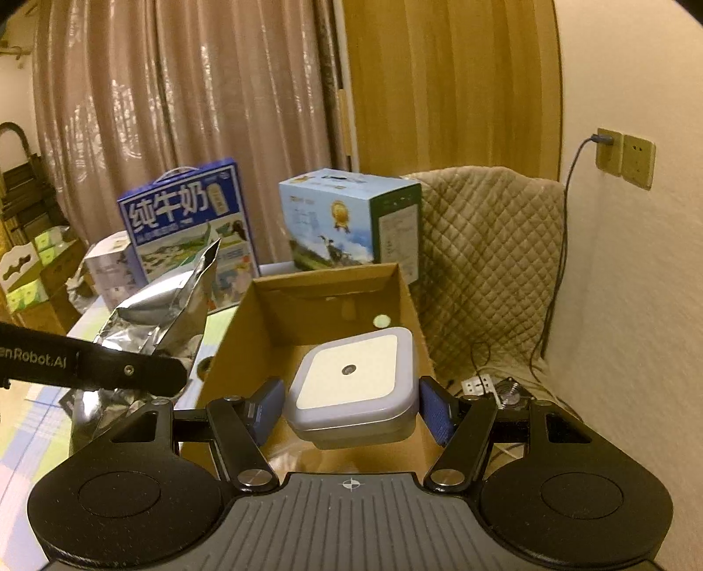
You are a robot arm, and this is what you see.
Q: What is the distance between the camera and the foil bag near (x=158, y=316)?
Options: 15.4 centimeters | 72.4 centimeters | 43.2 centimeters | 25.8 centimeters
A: 15.4 centimeters
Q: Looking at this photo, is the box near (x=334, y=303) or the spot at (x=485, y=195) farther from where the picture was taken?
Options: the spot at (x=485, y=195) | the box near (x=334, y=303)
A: the spot at (x=485, y=195)
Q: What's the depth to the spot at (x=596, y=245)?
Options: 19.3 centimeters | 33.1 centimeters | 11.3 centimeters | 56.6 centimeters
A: 56.6 centimeters
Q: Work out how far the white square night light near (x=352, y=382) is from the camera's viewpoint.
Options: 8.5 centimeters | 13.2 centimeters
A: 13.2 centimeters
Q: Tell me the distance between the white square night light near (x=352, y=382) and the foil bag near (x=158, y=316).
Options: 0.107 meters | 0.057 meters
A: 0.107 meters
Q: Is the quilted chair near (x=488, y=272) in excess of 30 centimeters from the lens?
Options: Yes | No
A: Yes
